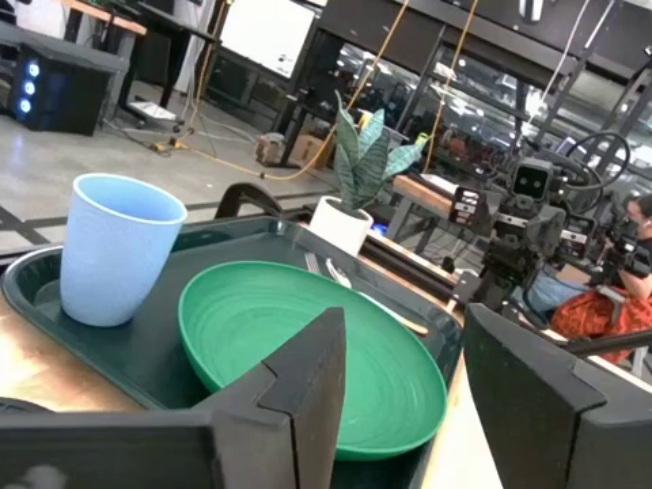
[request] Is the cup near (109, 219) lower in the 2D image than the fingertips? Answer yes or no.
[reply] No.
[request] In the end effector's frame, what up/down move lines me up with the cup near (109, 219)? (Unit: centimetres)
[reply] The up/down offset of the cup near (109, 219) from the tool axis, in the end effector's frame, is 2.7 cm down.
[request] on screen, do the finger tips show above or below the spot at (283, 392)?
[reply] In the picture, the finger tips are above the spot at (283, 392).
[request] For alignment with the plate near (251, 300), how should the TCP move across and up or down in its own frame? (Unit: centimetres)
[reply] To center the plate near (251, 300) on the tool axis, the gripper moves 12.6 cm left and 15.1 cm down.
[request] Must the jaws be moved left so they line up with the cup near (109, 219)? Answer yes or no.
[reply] yes
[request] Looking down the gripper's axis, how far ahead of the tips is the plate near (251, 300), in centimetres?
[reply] Approx. 31.6 cm.
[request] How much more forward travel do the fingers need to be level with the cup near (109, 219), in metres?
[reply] Close to 0.188 m.
